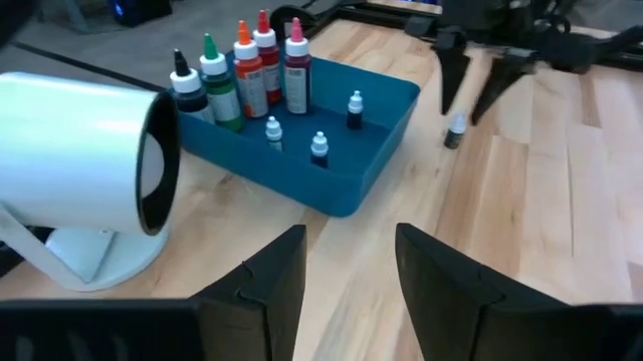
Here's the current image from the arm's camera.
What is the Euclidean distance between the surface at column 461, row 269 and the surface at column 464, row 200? around 30.5 cm
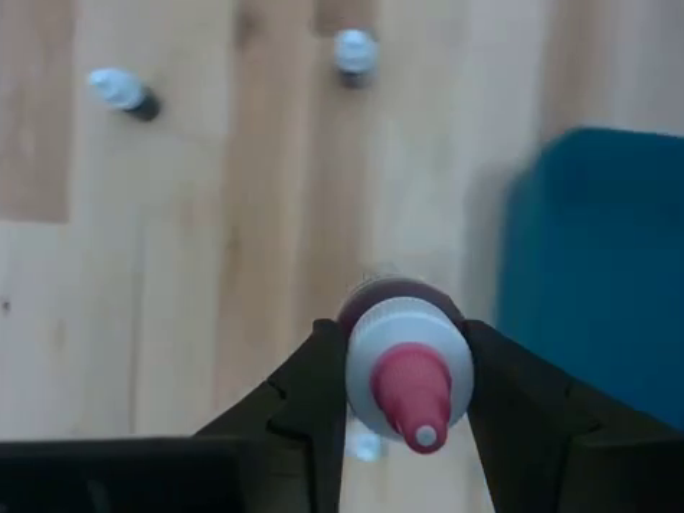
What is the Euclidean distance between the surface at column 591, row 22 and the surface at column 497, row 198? around 11.2 cm
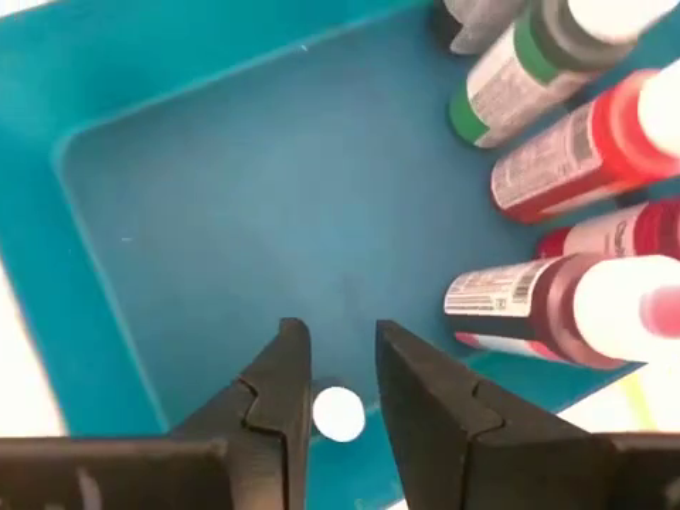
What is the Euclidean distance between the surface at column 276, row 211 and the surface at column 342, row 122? around 5.3 cm
